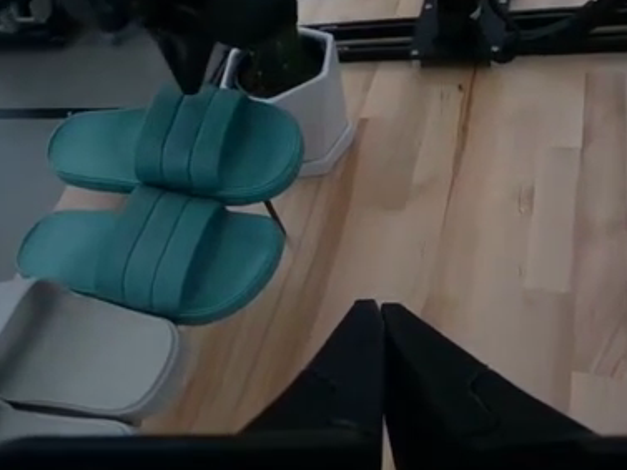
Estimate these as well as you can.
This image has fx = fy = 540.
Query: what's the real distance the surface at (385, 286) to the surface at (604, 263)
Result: 22.0 cm
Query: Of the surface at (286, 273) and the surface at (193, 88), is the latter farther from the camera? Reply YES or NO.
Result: NO
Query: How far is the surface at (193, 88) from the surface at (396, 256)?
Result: 28.6 cm
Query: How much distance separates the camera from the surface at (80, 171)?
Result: 48.5 cm
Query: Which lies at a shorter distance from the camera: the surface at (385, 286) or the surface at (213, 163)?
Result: the surface at (213, 163)
